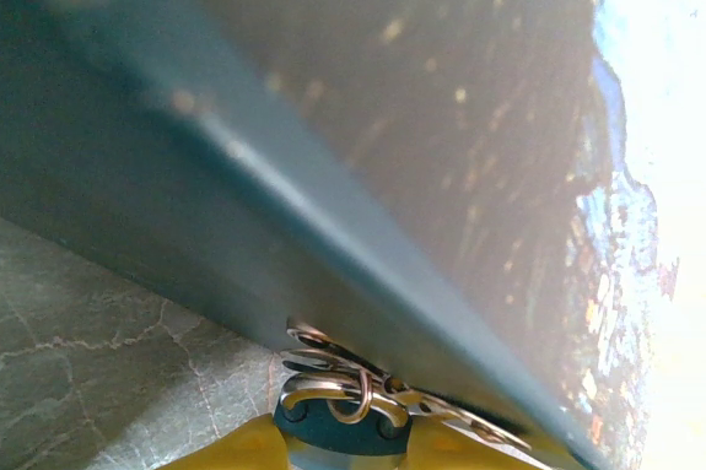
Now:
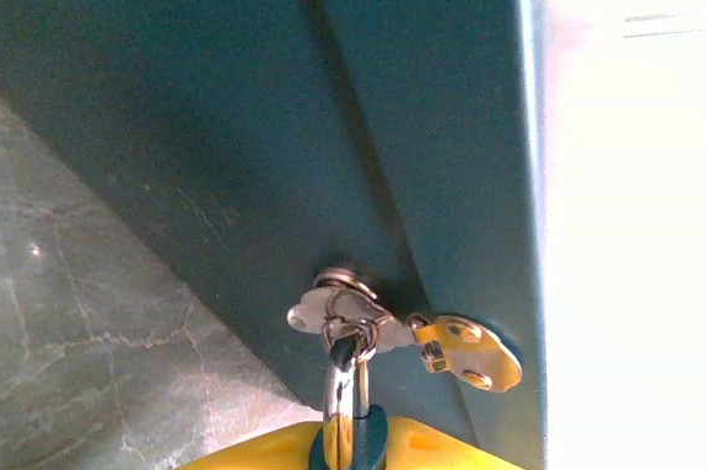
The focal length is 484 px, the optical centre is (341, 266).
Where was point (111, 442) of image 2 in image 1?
[82, 452]
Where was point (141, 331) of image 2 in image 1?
[103, 332]
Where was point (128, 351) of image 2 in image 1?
[89, 354]
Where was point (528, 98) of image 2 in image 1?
moved
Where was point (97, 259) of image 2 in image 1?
[30, 258]
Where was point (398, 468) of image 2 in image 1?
moved
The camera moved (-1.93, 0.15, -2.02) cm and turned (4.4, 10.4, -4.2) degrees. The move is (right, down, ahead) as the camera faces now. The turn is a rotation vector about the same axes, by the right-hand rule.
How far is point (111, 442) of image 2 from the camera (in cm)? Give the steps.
Match in image 1: (82, 452)
Lens distortion: small
Without the rotation = (82, 452) rotated by (-4.4, -10.4, 4.2) degrees = (-75, 498)
Disparity in x = -75 − 111 = -186 px
Pixels from centre = -75 − 341 = -416 px
Depth = (focal length × move right − pixels from centre × move ahead) ÷ disparity = (484 × (-1.93) − (-416) × (-2.02)) ÷ (-186) = (-934.12 − 840.32) ÷ (-186) = -1774.44 ÷ (-186) = 9.5 cm
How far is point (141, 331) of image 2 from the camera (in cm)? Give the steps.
Match in image 1: (103, 332)
Lens distortion: small
Without the rotation = (103, 332) rotated by (-4.4, -10.4, 4.2) degrees = (-29, 357)
Disparity in x = -29 − 141 = -170 px
Pixels from centre = -29 − 341 = -370 px
Depth = (focal length × move right − pixels from centre × move ahead) ÷ disparity = (484 × (-1.93) − (-370) × (-2.02)) ÷ (-170) = (-934.12 − 747.4) ÷ (-170) = -1681.52 ÷ (-170) = 9.9 cm
